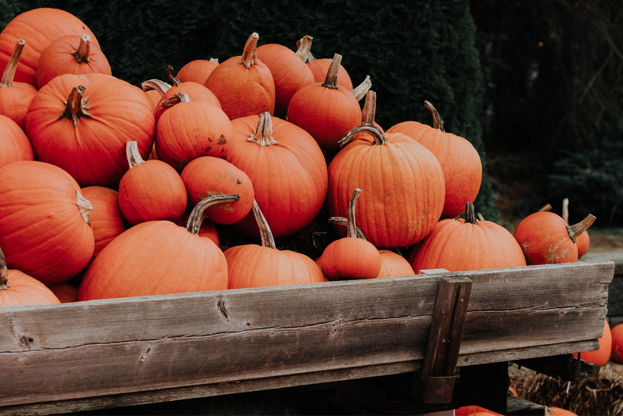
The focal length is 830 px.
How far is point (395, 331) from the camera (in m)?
1.64
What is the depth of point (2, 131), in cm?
169.3
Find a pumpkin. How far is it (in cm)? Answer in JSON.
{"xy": [157, 261], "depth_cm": 161.1}
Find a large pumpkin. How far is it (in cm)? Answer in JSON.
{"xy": [89, 125], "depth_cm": 174.4}
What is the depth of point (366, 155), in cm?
195.4
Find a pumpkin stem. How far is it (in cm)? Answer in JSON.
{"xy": [204, 206], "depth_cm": 168.1}
